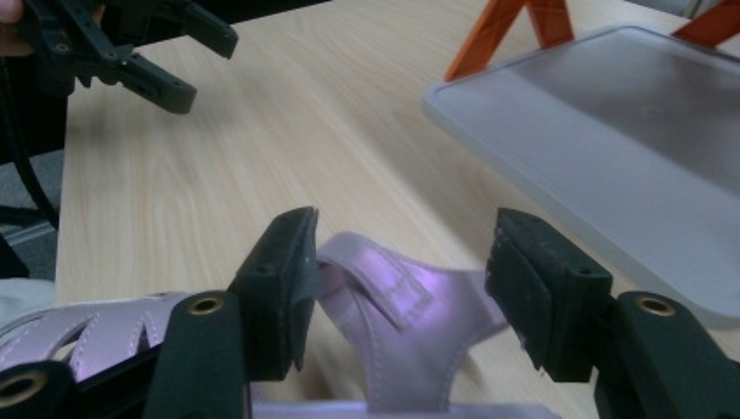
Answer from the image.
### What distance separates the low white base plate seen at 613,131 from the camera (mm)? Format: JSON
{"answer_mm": 253}

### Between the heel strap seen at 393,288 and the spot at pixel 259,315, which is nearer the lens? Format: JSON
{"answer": "spot at pixel 259,315"}

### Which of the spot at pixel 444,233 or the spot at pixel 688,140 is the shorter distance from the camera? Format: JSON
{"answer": "spot at pixel 444,233"}

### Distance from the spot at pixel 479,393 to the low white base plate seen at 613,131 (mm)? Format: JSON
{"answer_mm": 202}

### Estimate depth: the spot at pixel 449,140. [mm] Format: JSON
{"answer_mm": 266}

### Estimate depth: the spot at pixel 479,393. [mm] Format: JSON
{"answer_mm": 151}

